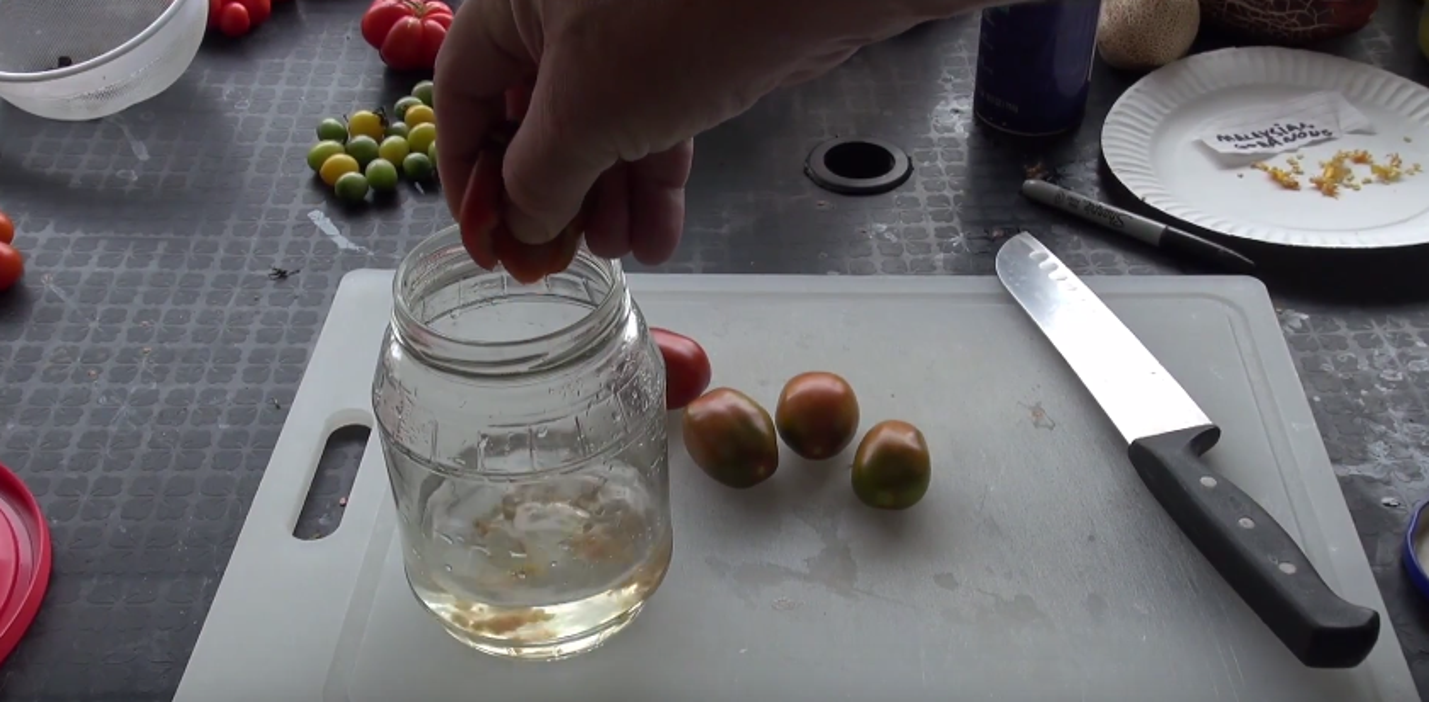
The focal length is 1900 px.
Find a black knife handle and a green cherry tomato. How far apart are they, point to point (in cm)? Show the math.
Black knife handle: pixel (1253, 551), depth ~ 64.8 cm
Green cherry tomato: pixel (892, 466), depth ~ 68.8 cm
Offset in the image plane ~ 12.2 cm
Depth offset = 68.8 - 64.8 = 4.0 cm
Total distance = sqrt(offset in the image plane**2 + depth offset**2) = sqrt(12.2**2 + 4.0**2) = 12.8 cm
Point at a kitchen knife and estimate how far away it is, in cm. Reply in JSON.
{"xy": [1181, 464], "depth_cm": 68.2}
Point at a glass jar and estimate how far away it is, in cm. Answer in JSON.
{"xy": [525, 449], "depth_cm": 65.4}
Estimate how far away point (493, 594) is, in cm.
65.4
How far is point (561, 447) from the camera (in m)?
0.65
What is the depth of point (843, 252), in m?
0.85
